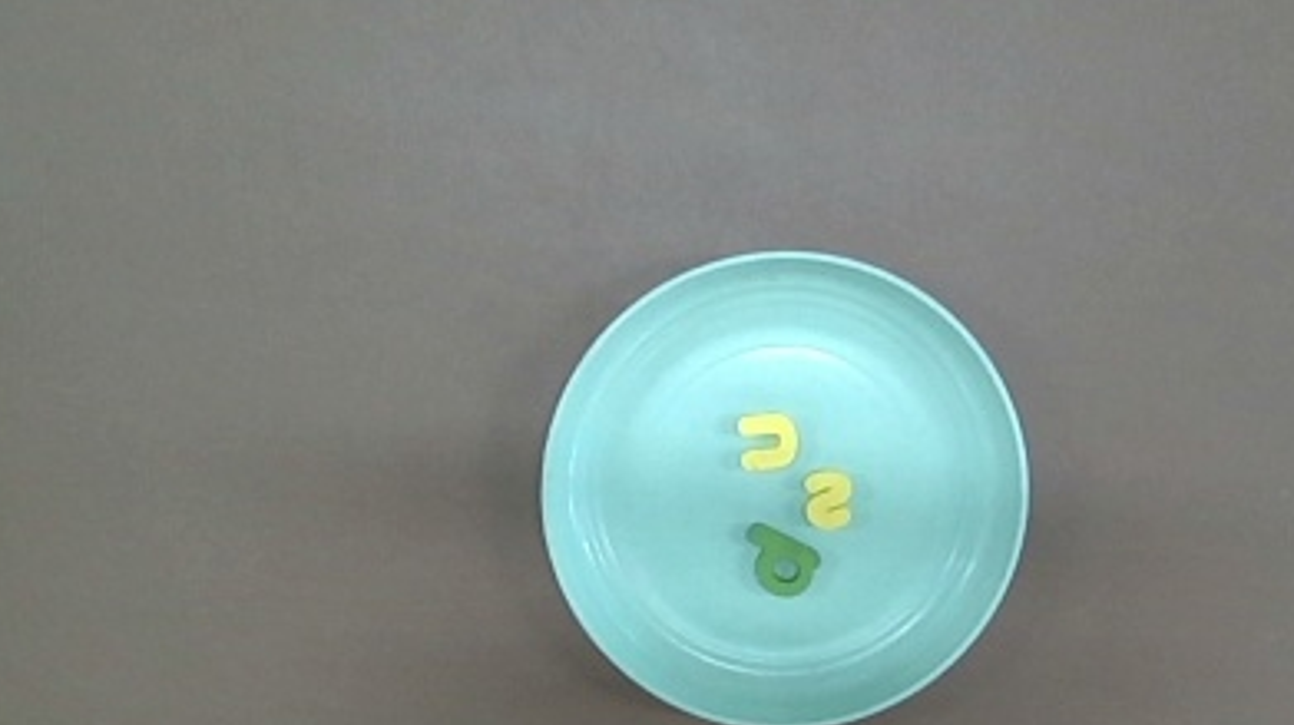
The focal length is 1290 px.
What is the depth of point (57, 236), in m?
0.521
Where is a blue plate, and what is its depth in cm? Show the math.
Pixel: (782, 458)
Edges: (544, 491), (1027, 491)
Size in pixels = 1027 - 544 = 483 px
True size ≈ 19.8 cm
Depth = focal length × true size / size in pixels = 1290 × 19.8 / 483 = 52.9 cm
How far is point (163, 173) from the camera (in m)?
0.518
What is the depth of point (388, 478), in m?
0.542
